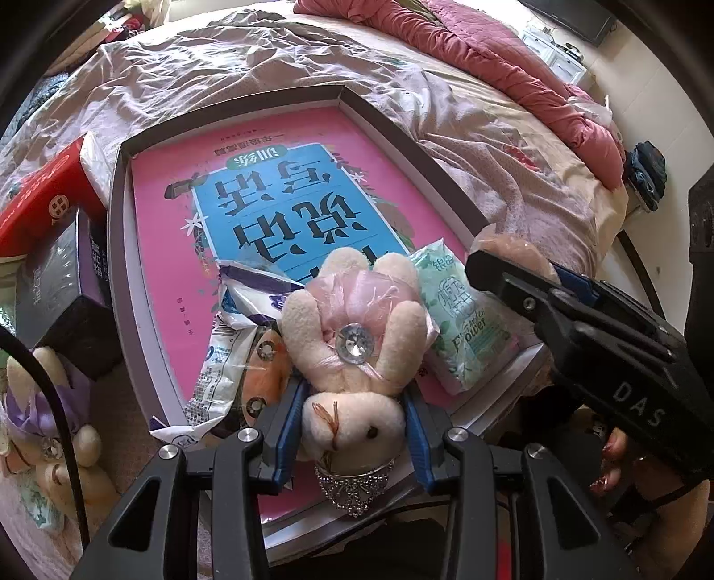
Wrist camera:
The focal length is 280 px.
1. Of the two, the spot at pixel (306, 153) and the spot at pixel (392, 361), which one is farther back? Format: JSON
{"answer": "spot at pixel (306, 153)"}
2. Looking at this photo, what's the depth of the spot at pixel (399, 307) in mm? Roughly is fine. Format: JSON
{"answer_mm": 101}
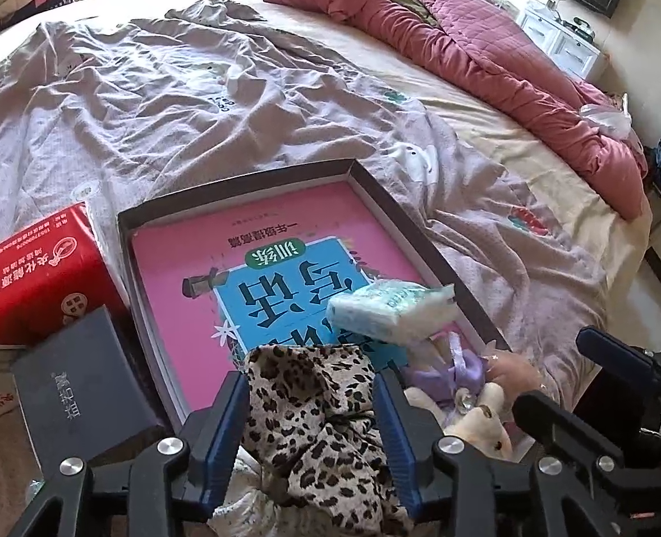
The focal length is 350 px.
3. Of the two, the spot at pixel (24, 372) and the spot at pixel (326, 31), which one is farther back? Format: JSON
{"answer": "spot at pixel (326, 31)"}
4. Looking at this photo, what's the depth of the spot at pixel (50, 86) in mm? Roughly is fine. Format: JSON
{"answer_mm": 336}
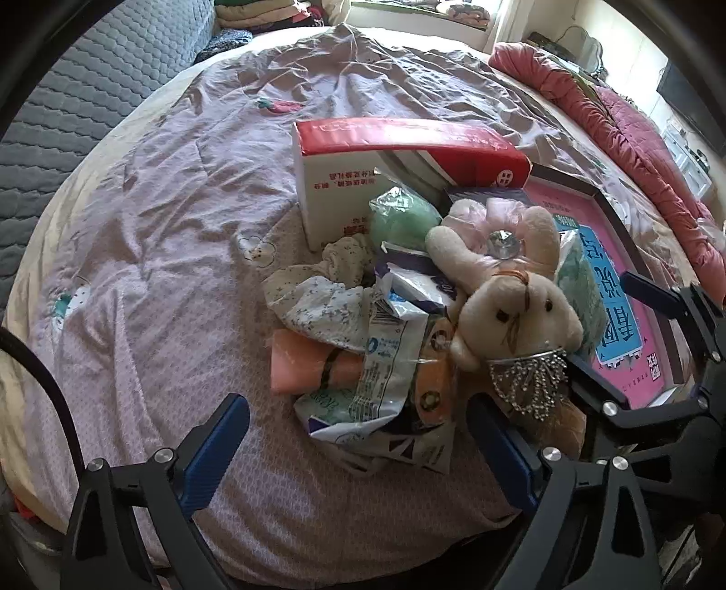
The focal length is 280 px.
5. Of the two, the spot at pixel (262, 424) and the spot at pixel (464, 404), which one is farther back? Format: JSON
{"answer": "spot at pixel (262, 424)"}
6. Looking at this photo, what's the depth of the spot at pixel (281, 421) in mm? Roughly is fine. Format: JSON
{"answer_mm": 141}
